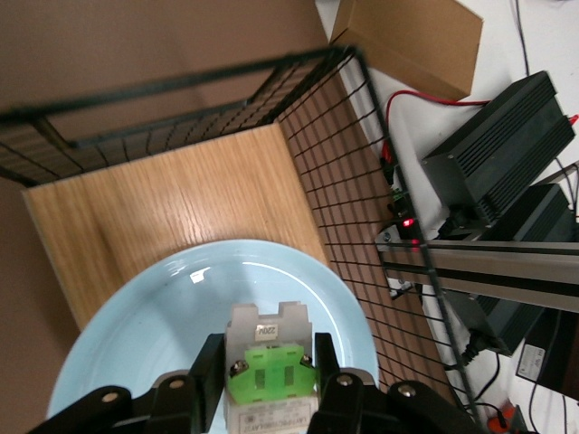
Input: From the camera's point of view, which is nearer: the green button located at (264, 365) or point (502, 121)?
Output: The green button located at (264, 365)
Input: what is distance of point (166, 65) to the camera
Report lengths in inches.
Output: Approximately 14.1in
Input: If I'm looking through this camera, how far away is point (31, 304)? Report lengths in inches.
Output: Approximately 12.1in
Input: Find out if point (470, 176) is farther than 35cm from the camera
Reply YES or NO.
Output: YES
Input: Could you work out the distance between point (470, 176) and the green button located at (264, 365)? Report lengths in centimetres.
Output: Approximately 40.9cm
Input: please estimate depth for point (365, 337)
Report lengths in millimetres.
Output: Approximately 229mm
